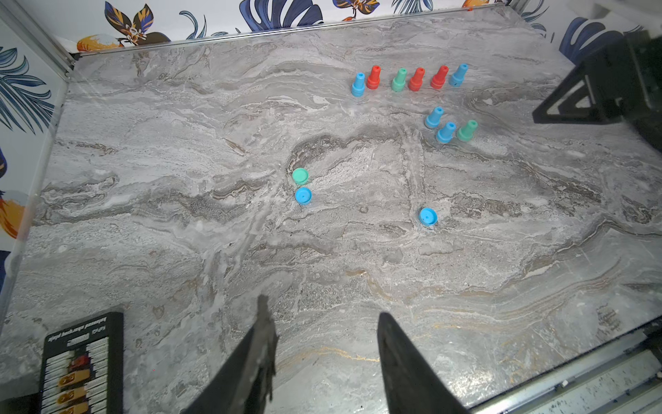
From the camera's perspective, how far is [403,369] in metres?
0.065

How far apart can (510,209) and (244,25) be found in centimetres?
67.1

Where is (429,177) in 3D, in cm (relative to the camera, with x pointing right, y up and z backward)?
(17.7, 2.8, -39.7)

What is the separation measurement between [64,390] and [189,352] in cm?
11.4

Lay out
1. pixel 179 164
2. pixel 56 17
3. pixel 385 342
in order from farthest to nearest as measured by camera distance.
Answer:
pixel 56 17, pixel 179 164, pixel 385 342

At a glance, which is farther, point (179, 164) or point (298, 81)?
point (298, 81)

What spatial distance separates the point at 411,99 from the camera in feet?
1.574

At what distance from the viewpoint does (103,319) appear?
266 millimetres

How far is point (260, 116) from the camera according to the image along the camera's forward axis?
17.20 inches

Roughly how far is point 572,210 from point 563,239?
0.061 metres

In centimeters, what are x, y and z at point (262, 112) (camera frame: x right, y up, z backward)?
(-12.0, 14.6, -44.2)

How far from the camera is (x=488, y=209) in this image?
376mm

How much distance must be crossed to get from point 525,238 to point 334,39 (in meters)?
0.541

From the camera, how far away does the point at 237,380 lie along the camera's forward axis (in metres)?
0.063

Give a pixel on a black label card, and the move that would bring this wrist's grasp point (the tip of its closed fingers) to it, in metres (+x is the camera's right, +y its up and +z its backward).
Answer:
[82, 362], offset (-0.260, -0.117, -0.152)

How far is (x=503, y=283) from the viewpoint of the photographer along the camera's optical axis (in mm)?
325

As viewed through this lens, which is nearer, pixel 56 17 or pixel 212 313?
pixel 212 313

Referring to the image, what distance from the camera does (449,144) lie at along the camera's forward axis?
0.431 m
